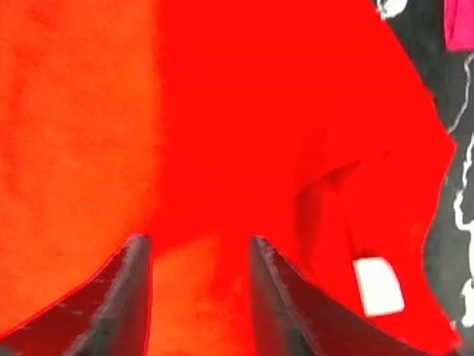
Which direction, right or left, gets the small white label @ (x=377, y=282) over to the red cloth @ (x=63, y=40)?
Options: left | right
left
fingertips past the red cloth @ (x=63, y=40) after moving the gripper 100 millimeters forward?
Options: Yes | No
No
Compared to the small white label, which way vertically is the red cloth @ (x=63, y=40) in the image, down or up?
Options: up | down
up
